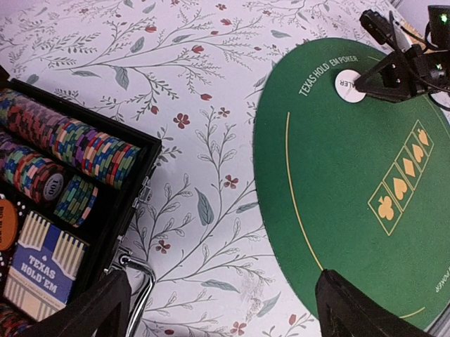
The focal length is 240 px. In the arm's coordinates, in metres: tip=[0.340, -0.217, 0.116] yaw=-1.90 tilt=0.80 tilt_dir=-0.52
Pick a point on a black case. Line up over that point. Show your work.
Black case: pixel (102, 231)
Spot straight below the gripper: (200, 265)
Error right in the image ≈ -0.081 m
Error up in the image ≈ 0.025 m
Image right, in the arm's axes = (cos(yaw), sin(yaw)) = (cos(-1.90), sin(-1.90)) = (-0.323, -0.946)
Image up, in the arm's axes = (-sin(yaw), cos(yaw)) = (0.946, -0.323)
Move = error right × image right + error up × image up = -0.081 × (-0.323, -0.946) + 0.025 × (0.946, -0.323) = (0.050, 0.069) m
Target = tip + move = (0.340, -0.217) + (0.050, 0.069) = (0.390, -0.148) m
Length of the move = √(0.050² + 0.069²) = 0.085 m
Already lined up (within 0.02 m)? 0.085 ≥ 0.02, so no
